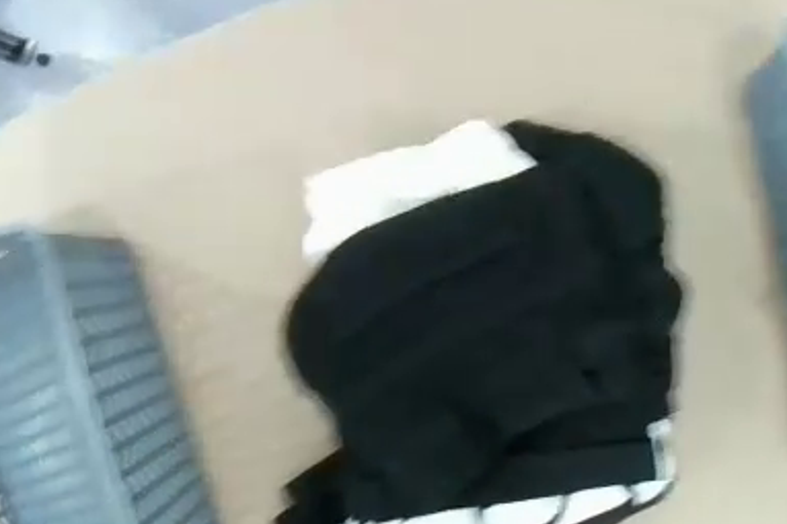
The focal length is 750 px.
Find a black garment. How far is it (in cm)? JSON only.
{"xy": [481, 342], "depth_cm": 40.2}
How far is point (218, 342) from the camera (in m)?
0.525
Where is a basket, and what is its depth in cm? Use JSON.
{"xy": [44, 461], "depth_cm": 55.7}
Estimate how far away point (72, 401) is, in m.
0.544
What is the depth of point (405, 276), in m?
0.406
